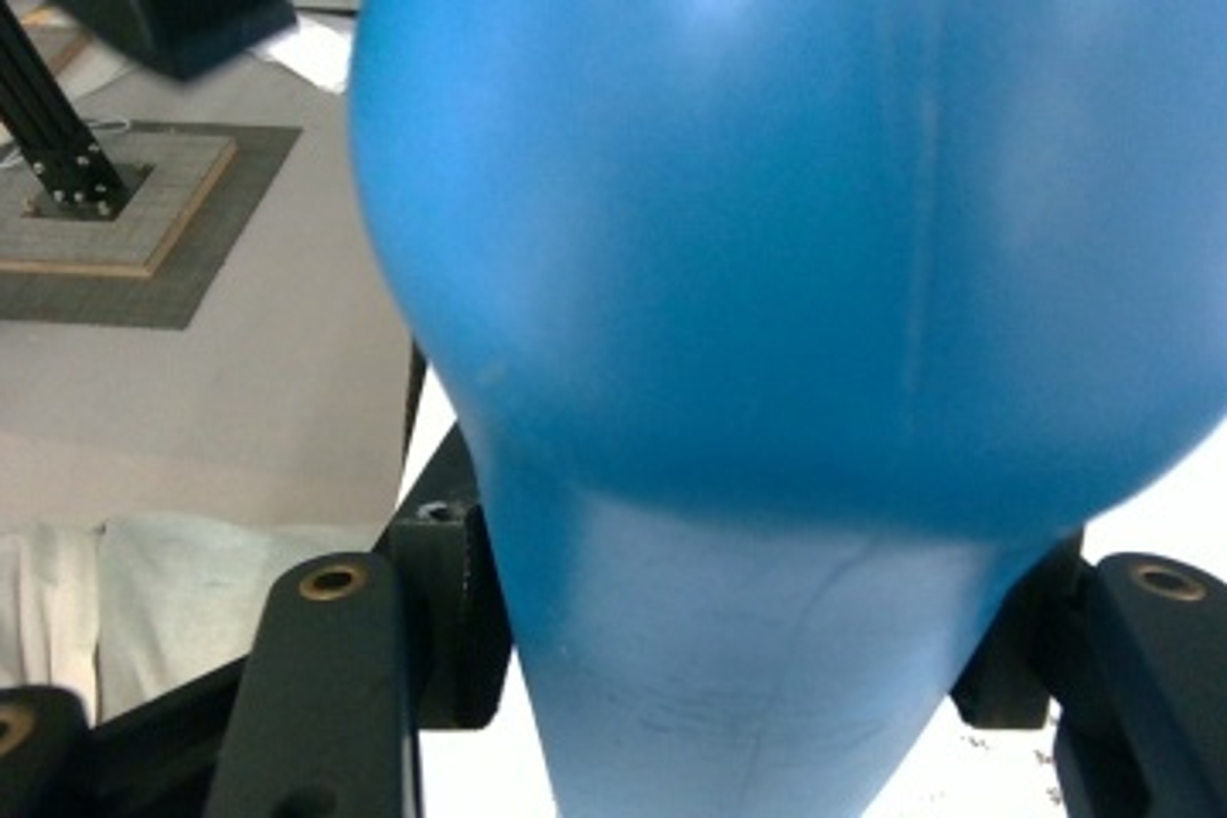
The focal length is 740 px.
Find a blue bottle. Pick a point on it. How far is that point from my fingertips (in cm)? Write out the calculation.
Where the fingertips would meet: pixel (691, 451), depth: about 11.2 cm
Blue bottle: pixel (843, 260), depth: about 3.9 cm
Forward = object depth - fingertip depth = 3.9 - 11.2 = -7.3 cm
Right of the fingertips: about 0.2 cm
Down from the fingertips: about -1.4 cm
Total distance = sqrt(forward^2 + right^2 + down^2) = sqrt((-7.3)^2 + 0.2^2 + (-1.4)^2) = 7.4 cm
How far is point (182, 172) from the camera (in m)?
1.622
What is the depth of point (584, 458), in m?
0.047
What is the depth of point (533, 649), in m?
0.074
